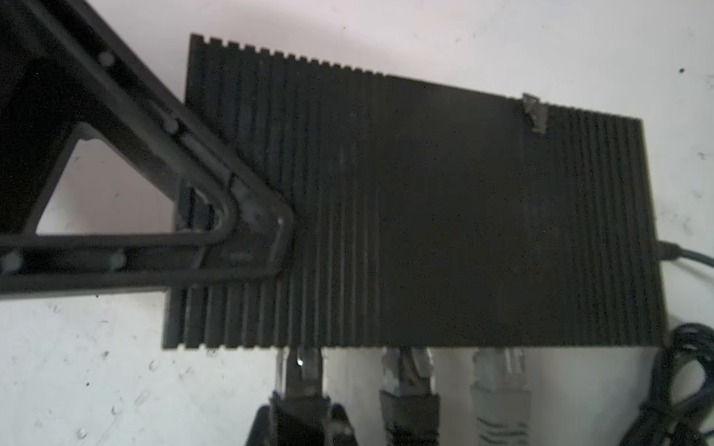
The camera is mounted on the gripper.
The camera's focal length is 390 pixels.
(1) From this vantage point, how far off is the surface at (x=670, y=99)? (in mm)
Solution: 246 mm
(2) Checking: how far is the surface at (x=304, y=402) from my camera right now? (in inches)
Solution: 3.6 in
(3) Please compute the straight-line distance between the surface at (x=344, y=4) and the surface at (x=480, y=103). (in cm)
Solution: 21.2 cm
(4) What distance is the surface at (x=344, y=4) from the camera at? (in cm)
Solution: 28.5 cm
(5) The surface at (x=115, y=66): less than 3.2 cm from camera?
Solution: nope
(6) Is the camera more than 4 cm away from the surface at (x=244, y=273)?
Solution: yep
